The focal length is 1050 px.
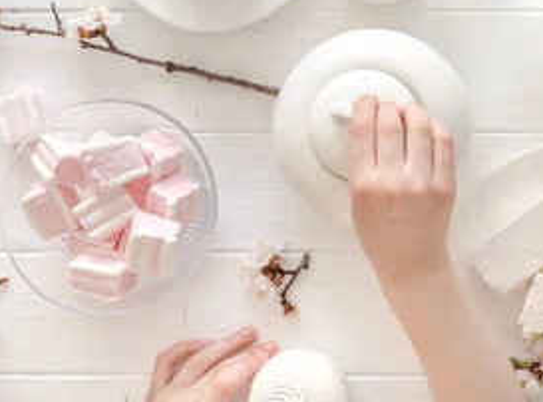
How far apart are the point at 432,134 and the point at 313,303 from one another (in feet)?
0.75

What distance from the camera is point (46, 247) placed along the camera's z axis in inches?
36.1

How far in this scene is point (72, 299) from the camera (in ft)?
3.01

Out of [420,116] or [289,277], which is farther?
[289,277]

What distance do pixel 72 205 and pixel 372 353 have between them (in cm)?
29

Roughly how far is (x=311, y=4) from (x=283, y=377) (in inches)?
12.5

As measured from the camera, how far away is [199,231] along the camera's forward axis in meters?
0.91

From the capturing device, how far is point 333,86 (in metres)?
0.79

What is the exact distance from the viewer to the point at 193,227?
90 centimetres

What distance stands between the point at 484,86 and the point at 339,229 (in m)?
0.18

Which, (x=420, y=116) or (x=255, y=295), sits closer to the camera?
(x=420, y=116)

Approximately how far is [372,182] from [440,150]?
0.18 ft

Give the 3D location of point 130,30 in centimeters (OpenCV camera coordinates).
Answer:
(-12, -15, 94)

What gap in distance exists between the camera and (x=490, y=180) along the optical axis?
2.91 ft

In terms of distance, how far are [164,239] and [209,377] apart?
0.14 m

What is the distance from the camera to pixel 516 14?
2.95ft

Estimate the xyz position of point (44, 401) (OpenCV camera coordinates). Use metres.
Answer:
(-0.20, 0.18, 0.97)

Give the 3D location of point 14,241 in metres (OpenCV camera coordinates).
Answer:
(-0.22, 0.03, 0.92)

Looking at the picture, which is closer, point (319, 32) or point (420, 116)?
point (420, 116)

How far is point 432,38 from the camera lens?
905mm

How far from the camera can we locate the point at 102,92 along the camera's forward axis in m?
0.95
